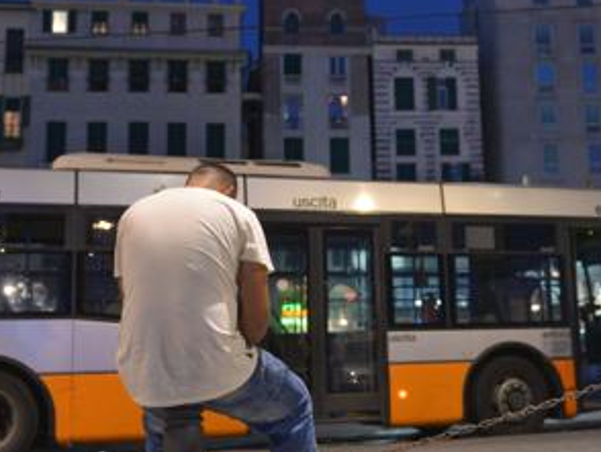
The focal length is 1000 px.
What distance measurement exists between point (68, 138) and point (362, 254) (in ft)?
143

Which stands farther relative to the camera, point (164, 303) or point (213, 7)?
point (213, 7)

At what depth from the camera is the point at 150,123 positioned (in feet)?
177

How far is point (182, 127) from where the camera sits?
178 feet

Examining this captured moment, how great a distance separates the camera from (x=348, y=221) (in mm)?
11514

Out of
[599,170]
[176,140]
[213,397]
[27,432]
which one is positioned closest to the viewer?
[213,397]

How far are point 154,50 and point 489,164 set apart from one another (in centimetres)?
2532

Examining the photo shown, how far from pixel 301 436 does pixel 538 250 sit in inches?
333

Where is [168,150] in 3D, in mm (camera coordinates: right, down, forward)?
(-7080, -4065, 53609)

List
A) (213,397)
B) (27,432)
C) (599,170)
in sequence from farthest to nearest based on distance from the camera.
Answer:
(599,170) → (27,432) → (213,397)

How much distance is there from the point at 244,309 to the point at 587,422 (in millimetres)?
10475

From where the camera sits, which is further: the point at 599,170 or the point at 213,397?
the point at 599,170

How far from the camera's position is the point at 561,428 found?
1263cm

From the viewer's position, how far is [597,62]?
66674 mm

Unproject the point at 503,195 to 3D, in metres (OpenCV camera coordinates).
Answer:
(2.48, -0.38, 12.29)

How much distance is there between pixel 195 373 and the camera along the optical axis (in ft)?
12.9

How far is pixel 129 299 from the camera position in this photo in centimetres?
407

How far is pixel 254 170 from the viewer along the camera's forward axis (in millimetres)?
11401

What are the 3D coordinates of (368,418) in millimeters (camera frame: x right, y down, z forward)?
(766, 2151, 11323)

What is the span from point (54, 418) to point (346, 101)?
50821mm

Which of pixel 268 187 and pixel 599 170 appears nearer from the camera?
pixel 268 187

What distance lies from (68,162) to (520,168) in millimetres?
55994

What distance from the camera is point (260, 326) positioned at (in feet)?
13.5
